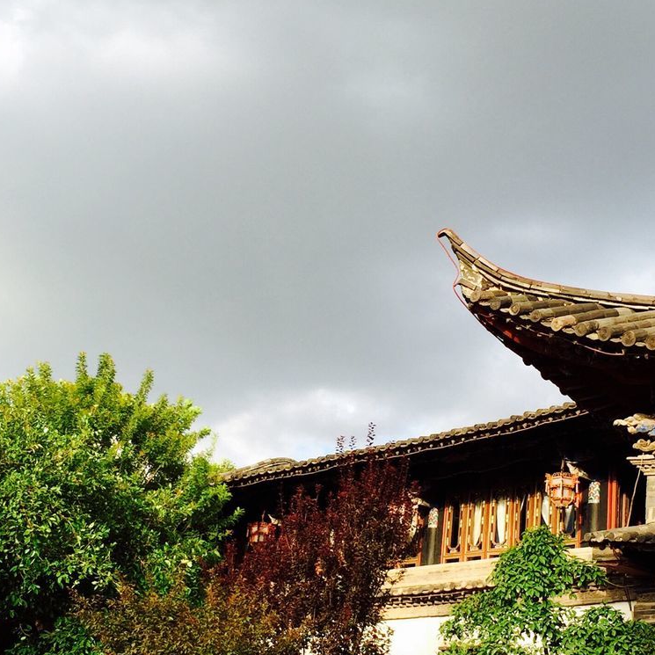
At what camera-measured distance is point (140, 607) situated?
37.1ft

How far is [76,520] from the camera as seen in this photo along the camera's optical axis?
13457mm

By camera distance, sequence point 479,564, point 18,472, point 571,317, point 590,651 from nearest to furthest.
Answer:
point 571,317
point 590,651
point 18,472
point 479,564

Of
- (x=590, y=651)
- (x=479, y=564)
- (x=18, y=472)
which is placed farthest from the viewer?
(x=479, y=564)

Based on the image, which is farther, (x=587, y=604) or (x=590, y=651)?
(x=587, y=604)

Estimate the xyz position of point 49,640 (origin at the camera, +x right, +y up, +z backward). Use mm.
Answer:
(-3250, -3672, -13102)

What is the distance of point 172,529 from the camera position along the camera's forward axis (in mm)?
16430

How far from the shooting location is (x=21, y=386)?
20038 millimetres

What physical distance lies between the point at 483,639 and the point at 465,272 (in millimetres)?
5019

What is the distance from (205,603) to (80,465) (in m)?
2.59

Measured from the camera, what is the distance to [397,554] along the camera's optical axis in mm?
12447

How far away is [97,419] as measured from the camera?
19.0m

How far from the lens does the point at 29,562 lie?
13.0 meters

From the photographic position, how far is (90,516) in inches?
549

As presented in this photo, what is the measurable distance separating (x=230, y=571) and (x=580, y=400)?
19.4ft

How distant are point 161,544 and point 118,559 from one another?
1316mm

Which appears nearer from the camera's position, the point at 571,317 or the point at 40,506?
the point at 571,317

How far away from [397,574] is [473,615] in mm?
5181

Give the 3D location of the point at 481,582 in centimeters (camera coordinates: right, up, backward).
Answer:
(226, -374, -1611)

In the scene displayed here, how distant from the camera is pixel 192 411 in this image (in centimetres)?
2025

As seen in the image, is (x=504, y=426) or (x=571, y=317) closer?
(x=571, y=317)

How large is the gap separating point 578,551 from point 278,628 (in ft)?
17.3

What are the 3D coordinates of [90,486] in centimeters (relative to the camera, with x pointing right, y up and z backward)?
(-295, -199, -1400)
